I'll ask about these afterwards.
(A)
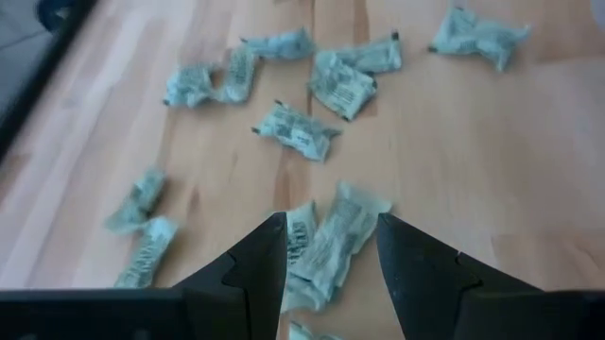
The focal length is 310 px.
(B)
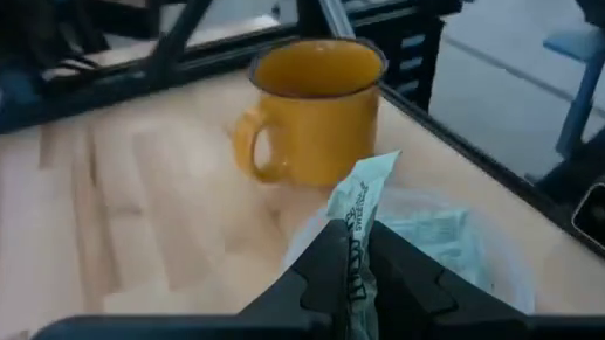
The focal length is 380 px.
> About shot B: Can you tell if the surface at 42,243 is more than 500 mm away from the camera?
No
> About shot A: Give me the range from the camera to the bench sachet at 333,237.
About 150 mm
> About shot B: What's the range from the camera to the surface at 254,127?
About 283 mm
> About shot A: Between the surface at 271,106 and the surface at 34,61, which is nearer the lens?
The surface at 271,106
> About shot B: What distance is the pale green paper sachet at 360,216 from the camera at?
About 101 mm
